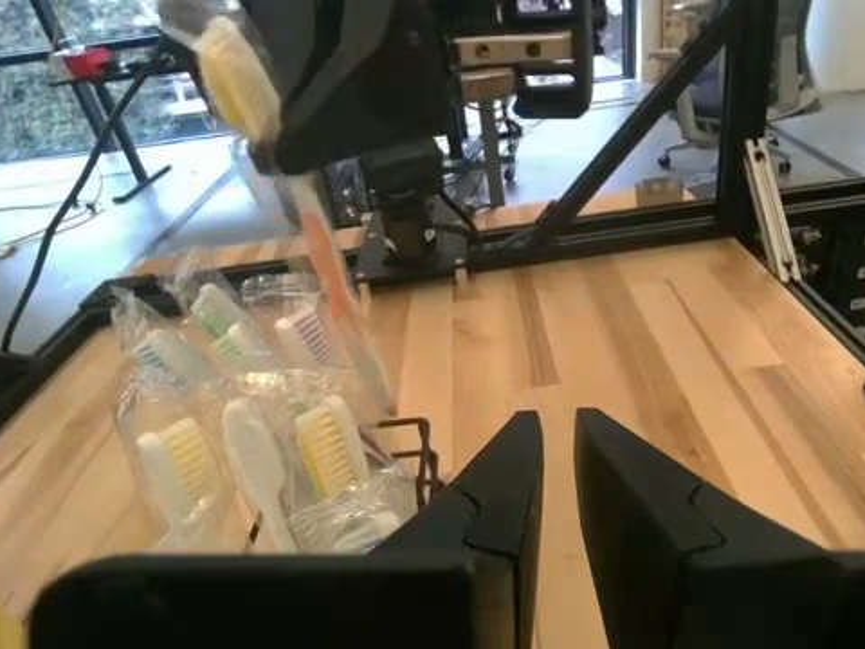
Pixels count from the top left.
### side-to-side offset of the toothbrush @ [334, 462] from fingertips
left 61 mm

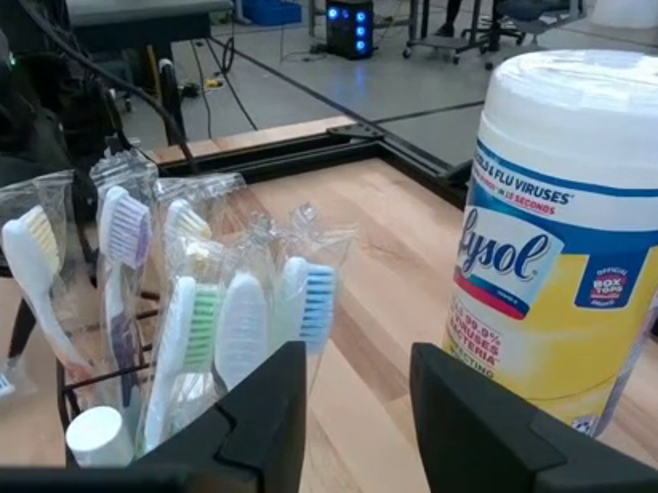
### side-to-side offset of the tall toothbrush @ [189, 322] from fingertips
left 45 mm

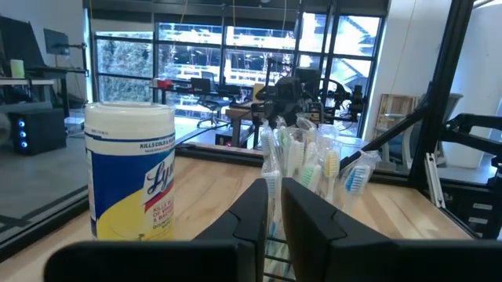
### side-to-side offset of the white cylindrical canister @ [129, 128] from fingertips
left 149 mm

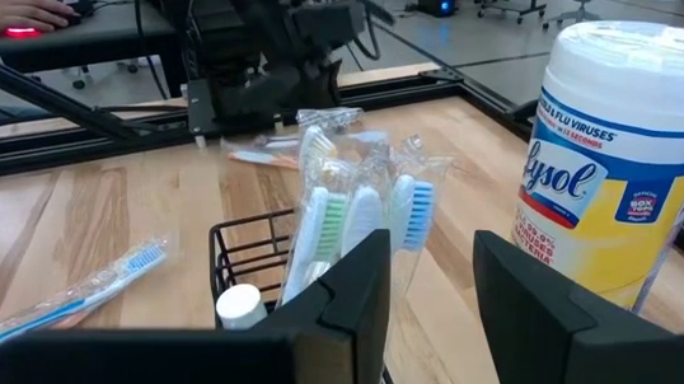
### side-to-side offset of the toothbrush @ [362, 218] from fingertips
left 21 mm

